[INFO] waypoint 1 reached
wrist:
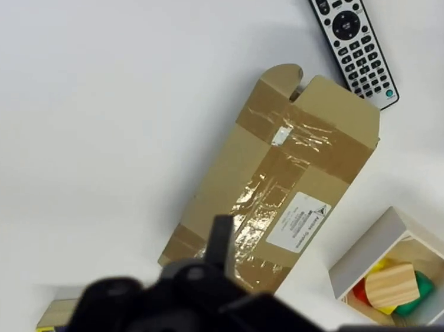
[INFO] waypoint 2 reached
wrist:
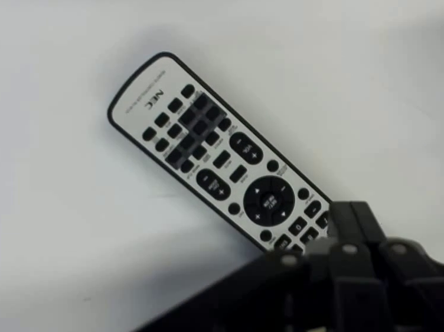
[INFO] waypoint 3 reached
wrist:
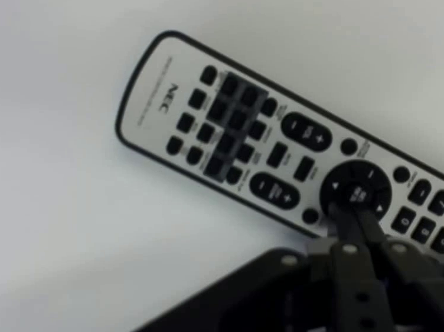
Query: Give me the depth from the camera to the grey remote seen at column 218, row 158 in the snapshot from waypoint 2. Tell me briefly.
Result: Roughly 24.0 cm.
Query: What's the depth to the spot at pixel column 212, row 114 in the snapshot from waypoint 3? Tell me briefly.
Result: The depth is 17.3 cm.
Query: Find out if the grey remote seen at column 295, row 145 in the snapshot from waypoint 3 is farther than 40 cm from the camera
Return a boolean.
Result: False
